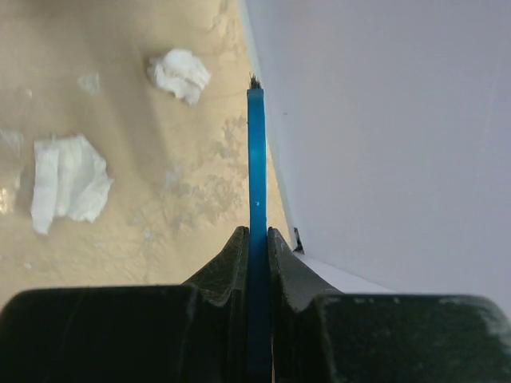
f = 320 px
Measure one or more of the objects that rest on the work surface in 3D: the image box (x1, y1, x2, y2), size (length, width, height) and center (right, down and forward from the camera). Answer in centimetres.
crumpled white tissue: [30, 135, 113, 235]; [6.4, 5.4, 2.6]; [-13.9, -0.8, 23.7] cm
crumpled white tissue: [147, 49, 211, 105]; [5.7, 3.5, 2.6]; [-6.7, -10.6, 29.0] cm

